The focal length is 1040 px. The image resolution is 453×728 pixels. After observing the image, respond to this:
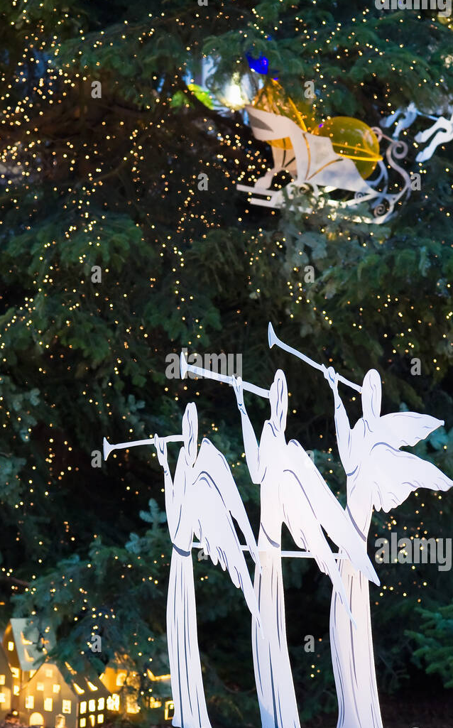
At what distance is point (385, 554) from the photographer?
290 inches

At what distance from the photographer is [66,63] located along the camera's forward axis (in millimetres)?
6853

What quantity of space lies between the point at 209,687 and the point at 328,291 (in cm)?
279

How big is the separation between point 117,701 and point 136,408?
202 centimetres

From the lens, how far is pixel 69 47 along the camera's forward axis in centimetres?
684

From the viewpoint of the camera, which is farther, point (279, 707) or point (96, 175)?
point (96, 175)

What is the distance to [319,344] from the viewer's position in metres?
7.64

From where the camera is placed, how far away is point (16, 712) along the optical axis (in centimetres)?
723

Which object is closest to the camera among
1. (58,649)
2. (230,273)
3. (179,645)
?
(179,645)

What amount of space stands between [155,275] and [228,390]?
124 cm

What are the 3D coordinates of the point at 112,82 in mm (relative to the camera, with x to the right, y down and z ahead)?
(-801, -1977, 7379)

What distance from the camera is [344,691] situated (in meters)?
5.05

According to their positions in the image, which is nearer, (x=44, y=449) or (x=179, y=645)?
(x=179, y=645)

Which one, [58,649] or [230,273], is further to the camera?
[230,273]

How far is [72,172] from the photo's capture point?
8.16 metres

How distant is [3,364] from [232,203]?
85.4 inches

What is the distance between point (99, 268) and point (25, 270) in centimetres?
77

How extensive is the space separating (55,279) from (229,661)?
3.11 metres

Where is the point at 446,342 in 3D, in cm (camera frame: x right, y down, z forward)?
(158, -15, 751)

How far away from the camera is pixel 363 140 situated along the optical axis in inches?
279

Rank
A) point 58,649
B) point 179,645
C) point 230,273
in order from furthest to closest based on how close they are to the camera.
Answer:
1. point 230,273
2. point 58,649
3. point 179,645

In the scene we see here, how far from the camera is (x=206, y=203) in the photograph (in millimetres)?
7976

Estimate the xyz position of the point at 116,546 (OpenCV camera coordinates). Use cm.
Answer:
(-76, 126, 713)
